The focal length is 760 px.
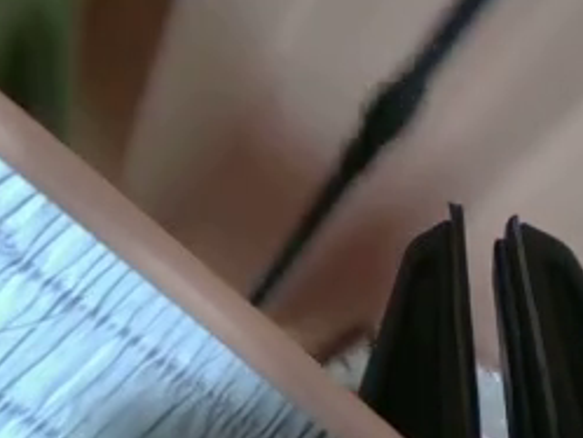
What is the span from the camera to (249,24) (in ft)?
2.453

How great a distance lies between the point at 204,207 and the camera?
39.44 inches

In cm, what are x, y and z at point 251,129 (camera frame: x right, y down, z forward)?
(-3.7, -9.5, 86.5)

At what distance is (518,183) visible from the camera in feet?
2.685

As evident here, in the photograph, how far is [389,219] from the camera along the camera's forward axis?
91.8cm

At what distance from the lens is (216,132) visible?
0.888 metres

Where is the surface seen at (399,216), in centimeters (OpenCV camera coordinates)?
(13.1, -0.2, 91.0)

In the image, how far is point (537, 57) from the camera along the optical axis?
0.689m

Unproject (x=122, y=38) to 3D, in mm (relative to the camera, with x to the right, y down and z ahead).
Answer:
(-159, -176, 814)

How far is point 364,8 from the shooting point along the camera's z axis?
706mm

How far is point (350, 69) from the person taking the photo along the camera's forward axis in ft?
2.499

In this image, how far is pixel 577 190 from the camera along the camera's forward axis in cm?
80.3
